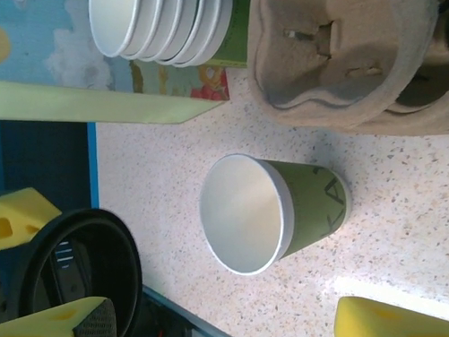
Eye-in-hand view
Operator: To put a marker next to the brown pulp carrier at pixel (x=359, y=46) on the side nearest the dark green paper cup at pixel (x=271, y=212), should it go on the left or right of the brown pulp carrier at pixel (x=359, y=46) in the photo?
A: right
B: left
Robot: B
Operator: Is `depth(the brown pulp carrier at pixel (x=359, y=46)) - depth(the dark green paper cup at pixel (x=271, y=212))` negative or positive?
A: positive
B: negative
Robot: B
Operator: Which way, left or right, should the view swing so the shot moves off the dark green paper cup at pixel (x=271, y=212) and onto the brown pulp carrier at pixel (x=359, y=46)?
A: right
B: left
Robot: A
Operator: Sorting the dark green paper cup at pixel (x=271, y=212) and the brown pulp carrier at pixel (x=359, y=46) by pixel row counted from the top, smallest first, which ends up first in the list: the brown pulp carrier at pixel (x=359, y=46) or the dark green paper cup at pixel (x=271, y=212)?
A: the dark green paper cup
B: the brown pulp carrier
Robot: B
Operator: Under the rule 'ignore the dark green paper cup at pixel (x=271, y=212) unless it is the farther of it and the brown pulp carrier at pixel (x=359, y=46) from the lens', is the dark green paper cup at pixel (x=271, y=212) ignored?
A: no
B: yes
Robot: A
